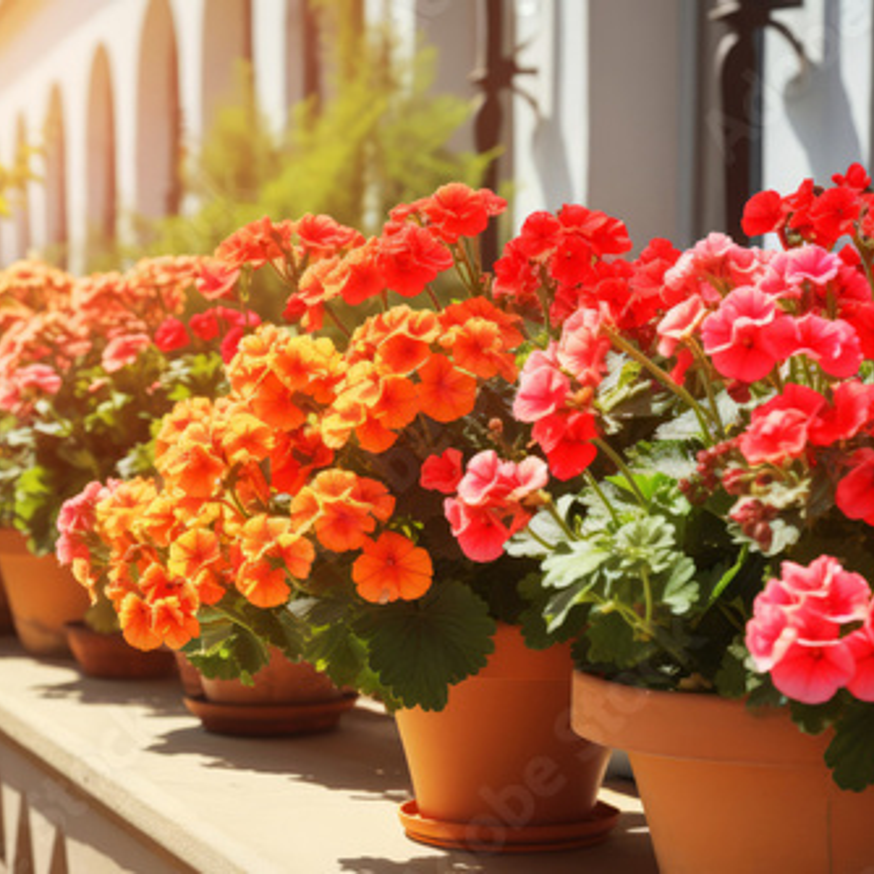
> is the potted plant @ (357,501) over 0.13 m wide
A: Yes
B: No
A: Yes
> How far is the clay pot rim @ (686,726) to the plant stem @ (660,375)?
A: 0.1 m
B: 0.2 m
B: 0.2 m
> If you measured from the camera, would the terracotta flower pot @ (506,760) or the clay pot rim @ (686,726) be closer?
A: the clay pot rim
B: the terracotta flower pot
A: the clay pot rim
